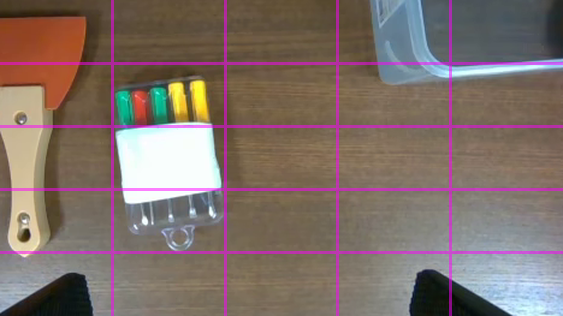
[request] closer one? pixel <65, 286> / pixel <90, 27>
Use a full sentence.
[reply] Checking pixel <65, 286> against pixel <90, 27>, the one with less depth is pixel <65, 286>.
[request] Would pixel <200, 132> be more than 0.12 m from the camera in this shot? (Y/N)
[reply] Y
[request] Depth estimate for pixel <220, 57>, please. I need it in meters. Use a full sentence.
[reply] From the viewpoint of this photo, pixel <220, 57> is 0.306 m away.
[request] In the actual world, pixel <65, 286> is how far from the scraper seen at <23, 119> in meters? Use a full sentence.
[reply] As the crow flies, pixel <65, 286> to the scraper seen at <23, 119> is 0.254 m.
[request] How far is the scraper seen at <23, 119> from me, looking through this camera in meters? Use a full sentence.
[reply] The scraper seen at <23, 119> appears at a camera distance of 0.280 m.
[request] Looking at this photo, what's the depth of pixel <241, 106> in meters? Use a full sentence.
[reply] The estimated depth of pixel <241, 106> from the camera is 0.307 m.
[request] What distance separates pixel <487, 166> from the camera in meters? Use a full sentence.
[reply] As far as I can tell, pixel <487, 166> is 0.324 m from the camera.
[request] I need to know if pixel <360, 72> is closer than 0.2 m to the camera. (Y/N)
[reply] N
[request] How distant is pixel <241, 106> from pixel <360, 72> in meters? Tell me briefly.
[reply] Straight-line distance, pixel <360, 72> to pixel <241, 106>: 0.098 m.
